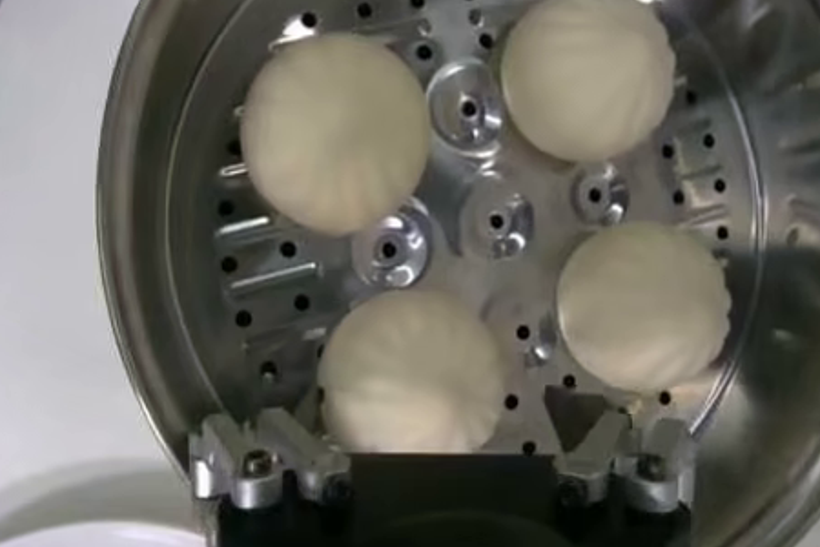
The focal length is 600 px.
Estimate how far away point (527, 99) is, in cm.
25.1
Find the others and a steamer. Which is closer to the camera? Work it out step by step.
Others: pixel (336, 134), depth ~ 20.6 cm
Steamer: pixel (128, 228), depth ~ 17.5 cm
Depths: 17.5 < 20.6
Answer: steamer
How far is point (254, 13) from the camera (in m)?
0.24
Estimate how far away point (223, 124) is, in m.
0.24
